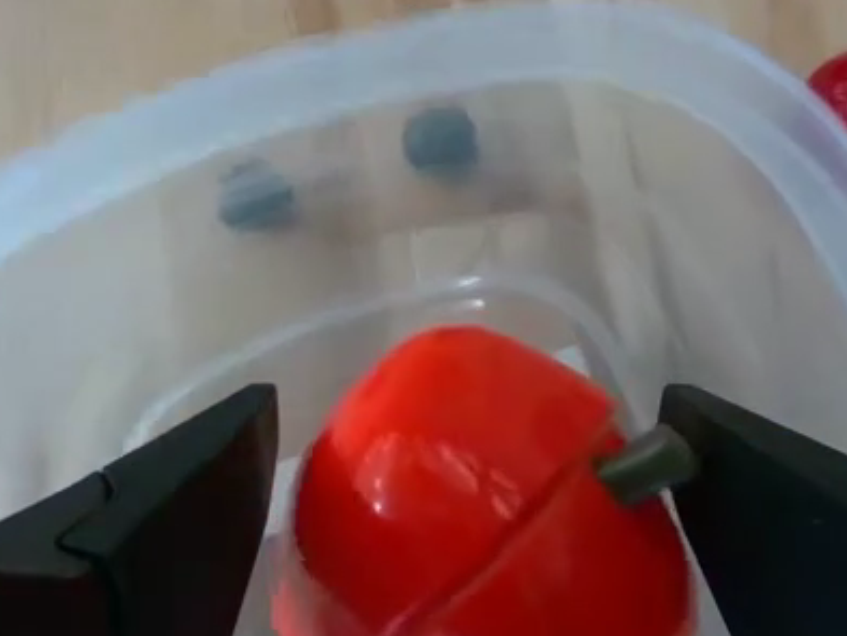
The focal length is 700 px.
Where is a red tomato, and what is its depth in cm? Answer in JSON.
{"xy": [479, 499], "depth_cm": 7.9}
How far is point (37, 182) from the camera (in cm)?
14.7
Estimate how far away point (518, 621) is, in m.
0.08
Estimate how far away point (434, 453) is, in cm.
8.1
